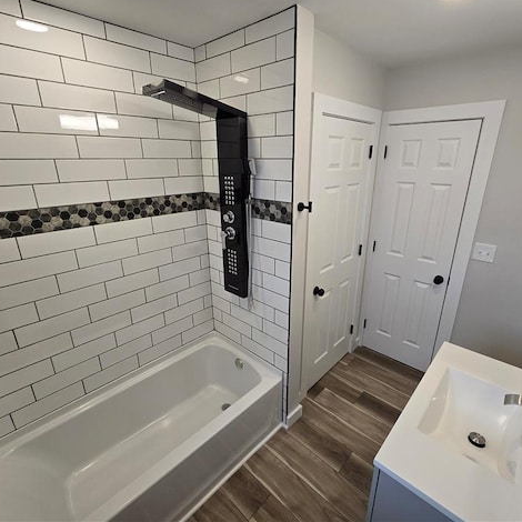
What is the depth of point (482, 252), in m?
1.785
